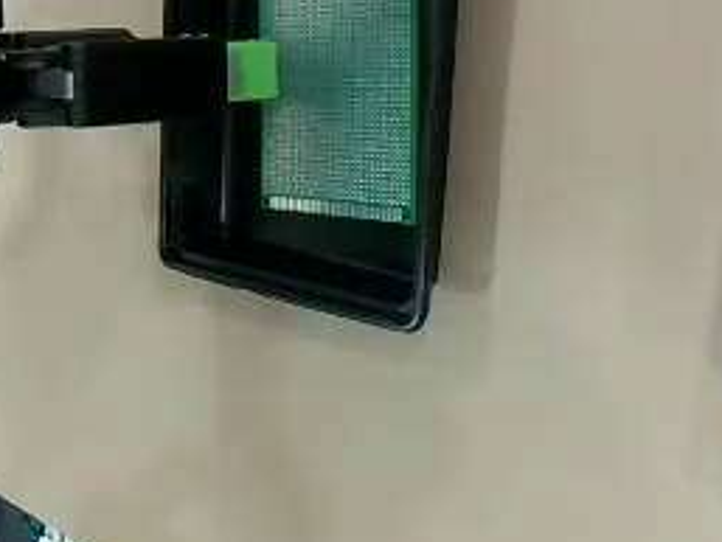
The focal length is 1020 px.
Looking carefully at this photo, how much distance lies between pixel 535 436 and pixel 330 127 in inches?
5.83

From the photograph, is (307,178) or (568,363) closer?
(568,363)

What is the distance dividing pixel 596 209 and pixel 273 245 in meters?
0.149

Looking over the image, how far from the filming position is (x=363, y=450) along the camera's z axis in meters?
0.425

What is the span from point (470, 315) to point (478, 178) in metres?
0.052

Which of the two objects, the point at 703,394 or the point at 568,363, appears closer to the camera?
the point at 703,394

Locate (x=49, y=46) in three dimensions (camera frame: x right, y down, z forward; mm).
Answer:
(-104, -78, 325)

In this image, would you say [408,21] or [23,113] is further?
[408,21]

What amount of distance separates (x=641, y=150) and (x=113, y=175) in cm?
27.4

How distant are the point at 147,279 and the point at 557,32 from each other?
24.6 cm

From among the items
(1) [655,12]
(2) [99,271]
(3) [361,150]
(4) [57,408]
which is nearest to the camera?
(1) [655,12]

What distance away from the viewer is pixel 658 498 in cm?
34.5

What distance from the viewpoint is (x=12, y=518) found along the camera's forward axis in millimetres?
2271

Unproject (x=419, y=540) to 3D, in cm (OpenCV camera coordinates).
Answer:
(2.7, 11.3, 41.3)

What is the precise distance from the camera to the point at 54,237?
1.752 feet

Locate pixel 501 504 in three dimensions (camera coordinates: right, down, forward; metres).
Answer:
(0.057, 0.091, 0.387)

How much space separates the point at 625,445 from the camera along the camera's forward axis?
13.83 inches

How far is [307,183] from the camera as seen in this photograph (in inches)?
16.59

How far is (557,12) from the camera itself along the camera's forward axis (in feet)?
1.126

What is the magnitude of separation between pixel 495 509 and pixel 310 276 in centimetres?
11.9

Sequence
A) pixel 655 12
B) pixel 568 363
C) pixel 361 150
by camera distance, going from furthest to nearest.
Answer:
pixel 361 150 → pixel 568 363 → pixel 655 12

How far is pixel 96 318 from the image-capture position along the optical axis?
1.714 feet

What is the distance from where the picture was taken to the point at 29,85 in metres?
0.318
